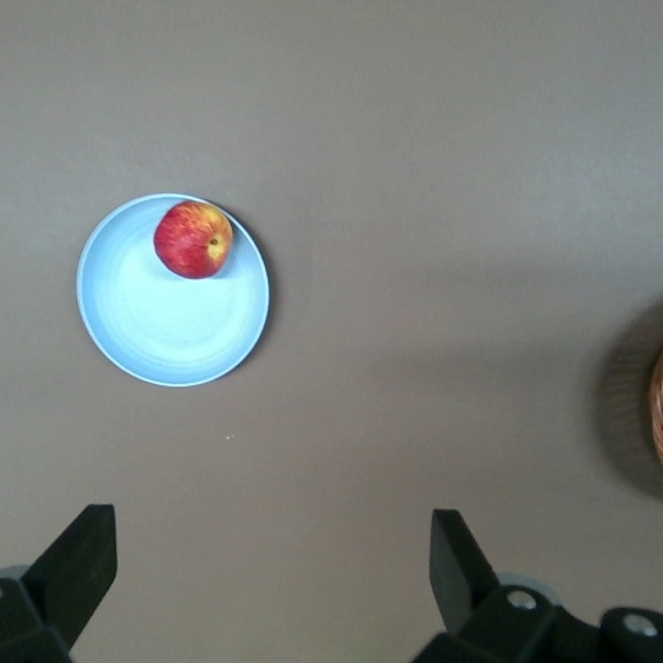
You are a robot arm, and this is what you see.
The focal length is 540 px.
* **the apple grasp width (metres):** 0.069
